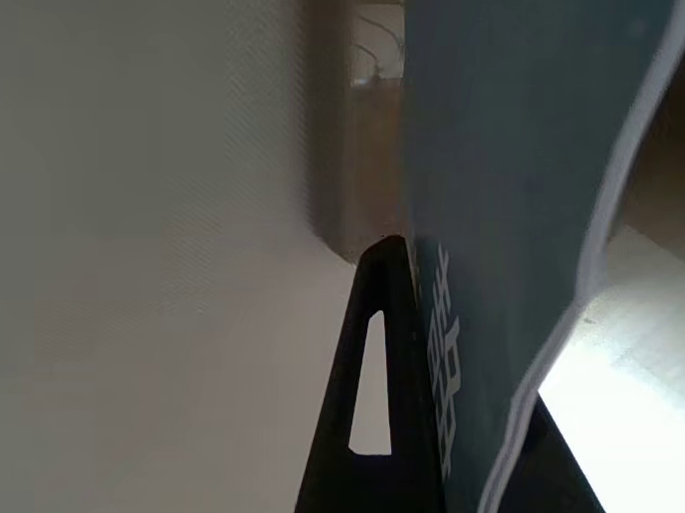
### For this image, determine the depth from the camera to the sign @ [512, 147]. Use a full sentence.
In this image, the depth of the sign @ [512, 147] is roughly 70 millimeters.

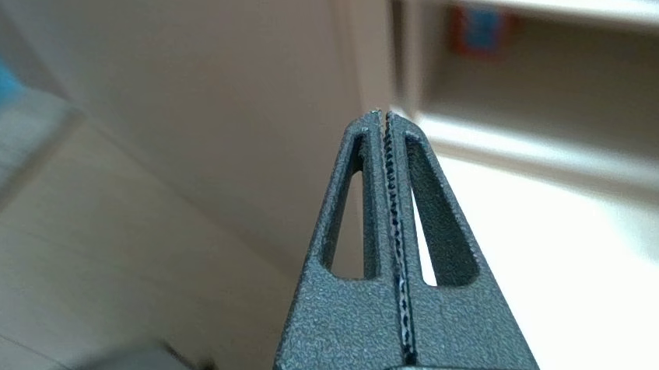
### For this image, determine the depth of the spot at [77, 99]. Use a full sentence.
In this image, the depth of the spot at [77, 99] is roughly 1117 millimeters.

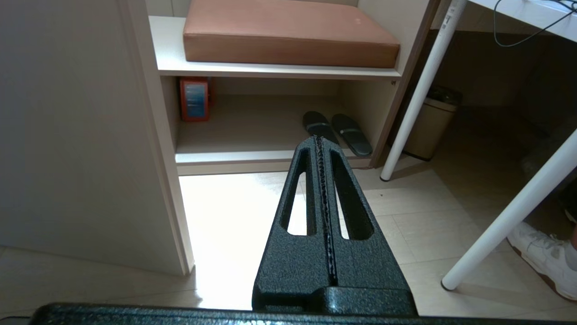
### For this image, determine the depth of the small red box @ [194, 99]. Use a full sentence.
In this image, the depth of the small red box @ [194, 99] is roughly 1214 millimeters.

